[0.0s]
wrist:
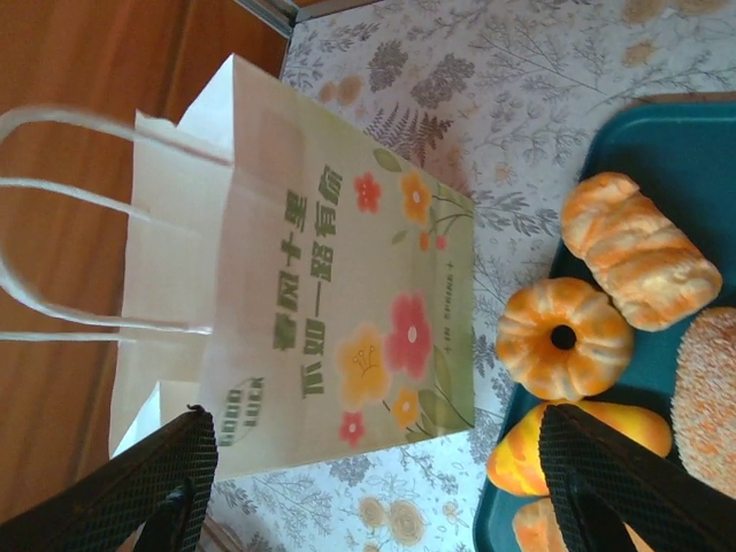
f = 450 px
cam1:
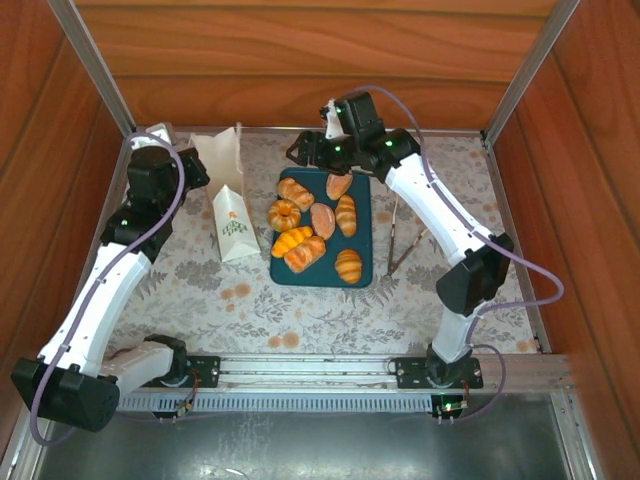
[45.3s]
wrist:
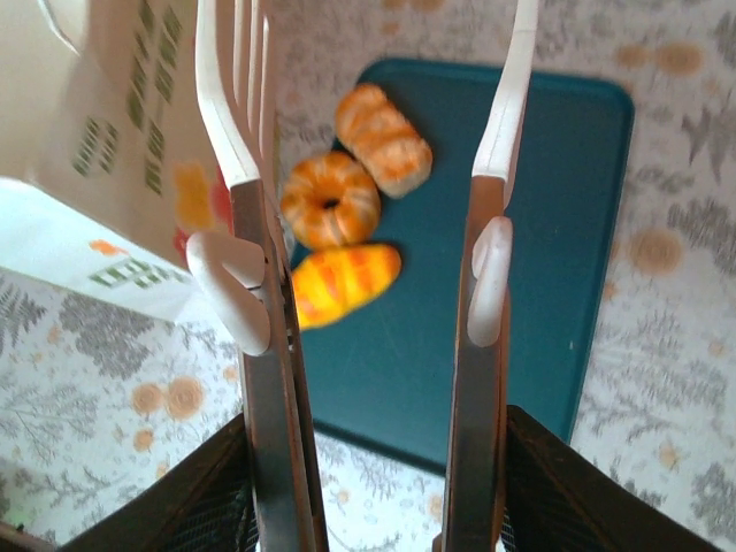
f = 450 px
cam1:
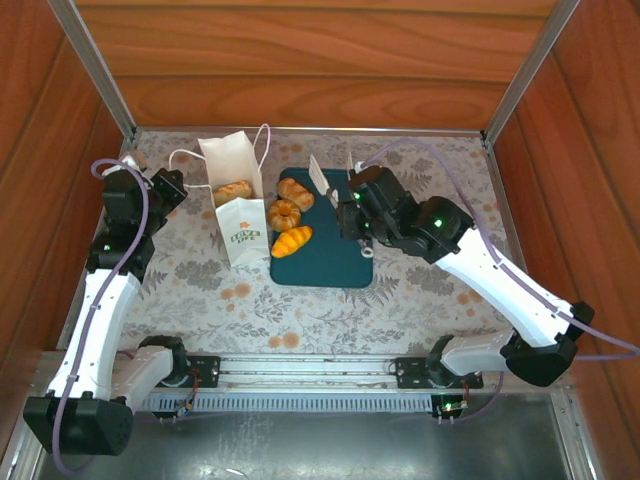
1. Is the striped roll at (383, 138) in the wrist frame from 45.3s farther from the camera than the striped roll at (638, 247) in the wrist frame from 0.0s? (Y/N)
Y
